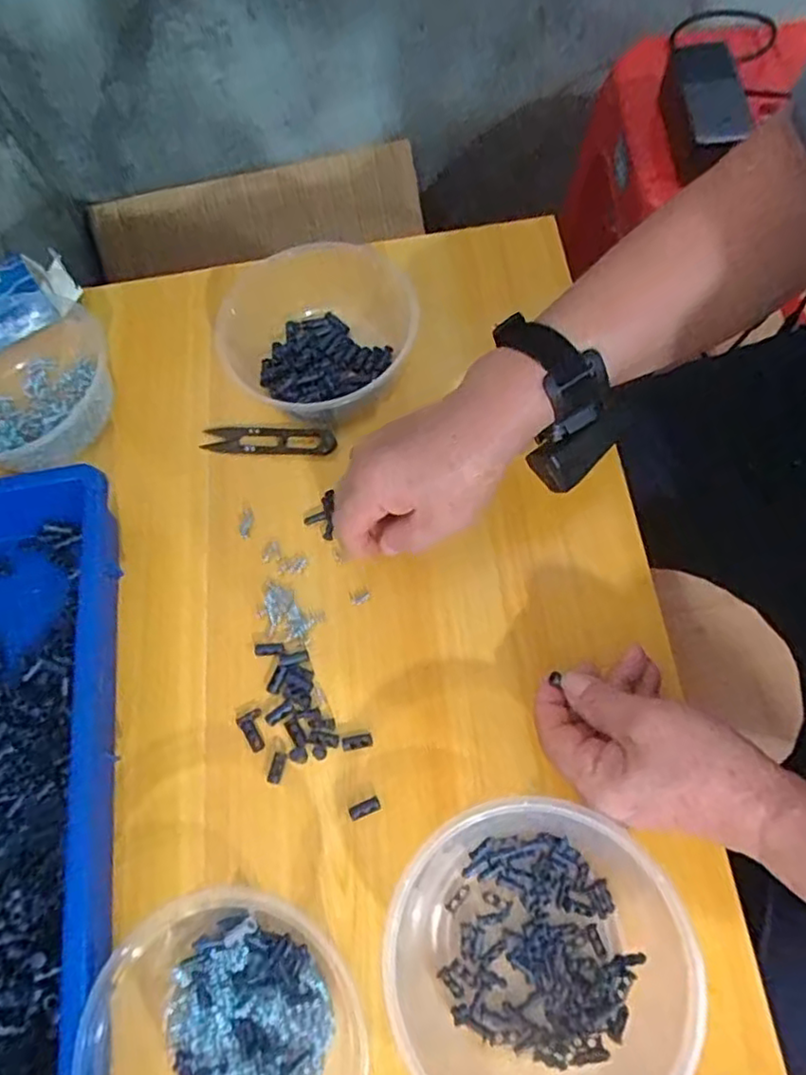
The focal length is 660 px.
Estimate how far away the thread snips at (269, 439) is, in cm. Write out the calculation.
Edge pixels: (206, 439), (337, 443)
Real size ≈ 9.7 cm
Apparent size = √((337 − 206)² + (443 − 439)²) = 131 px
Distance from the camera = focal length × real size / apparent size = 660 × 9.7 / 131 = 48.9 cm
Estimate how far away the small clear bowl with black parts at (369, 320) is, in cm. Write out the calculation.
Edge pixels: (214, 329), (419, 329)
Real size ≈ 15.1 cm
Apparent size = 419 − 214 = 205 px
Distance from the camera = focal length × real size / apparent size = 660 × 15.1 / 205 = 48.6 cm
